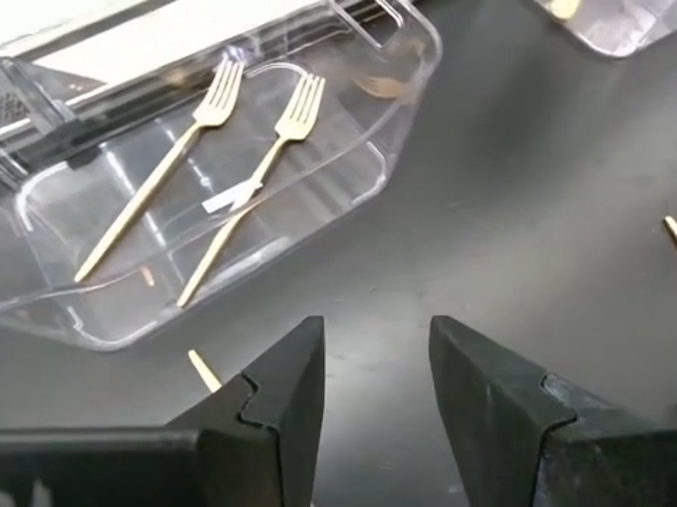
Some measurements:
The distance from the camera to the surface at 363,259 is 296 mm.
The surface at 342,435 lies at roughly 249 mm from the camera.
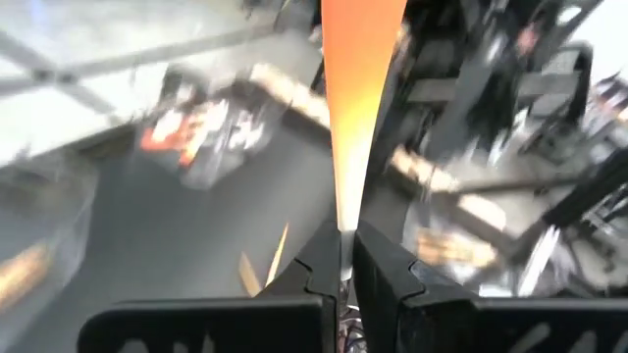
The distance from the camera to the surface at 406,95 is 249 mm.
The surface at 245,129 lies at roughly 609 mm from the camera.
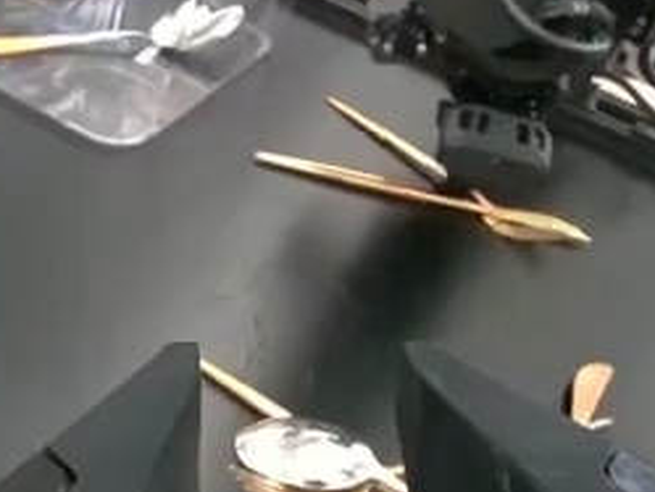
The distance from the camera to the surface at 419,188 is 552 mm.
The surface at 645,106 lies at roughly 718 mm from the camera.
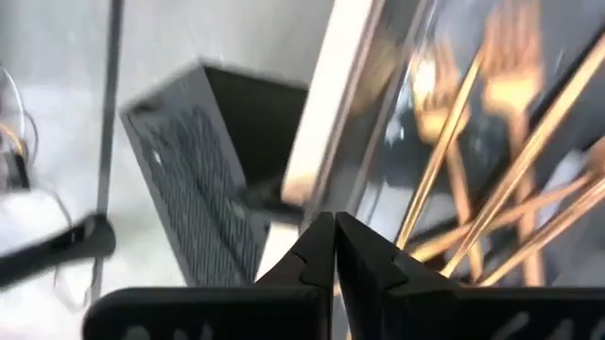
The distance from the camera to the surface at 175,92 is 564 mm.
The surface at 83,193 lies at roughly 1630 mm from the camera.
